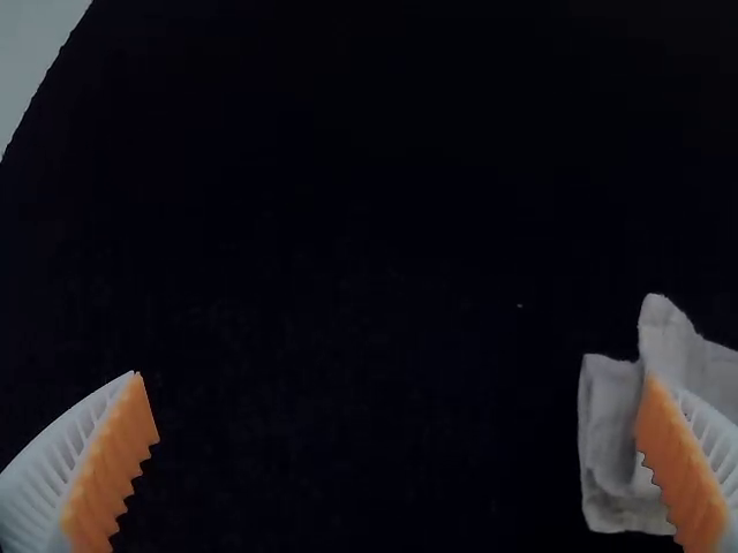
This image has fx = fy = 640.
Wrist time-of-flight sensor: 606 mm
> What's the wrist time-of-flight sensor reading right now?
606 mm
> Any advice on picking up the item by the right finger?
Shift the gripper to the right so the item sits between the fingers, then pinch a raised fold gently.
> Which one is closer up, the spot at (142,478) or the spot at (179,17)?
spot at (142,478)
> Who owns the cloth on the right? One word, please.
Unknown
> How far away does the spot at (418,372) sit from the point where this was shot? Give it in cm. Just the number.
28.1
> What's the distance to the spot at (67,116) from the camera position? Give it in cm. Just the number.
35.5
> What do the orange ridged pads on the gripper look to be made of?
They look like soft rubber or a similar flexible plastic.
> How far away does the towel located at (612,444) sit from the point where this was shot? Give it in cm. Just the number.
23.9
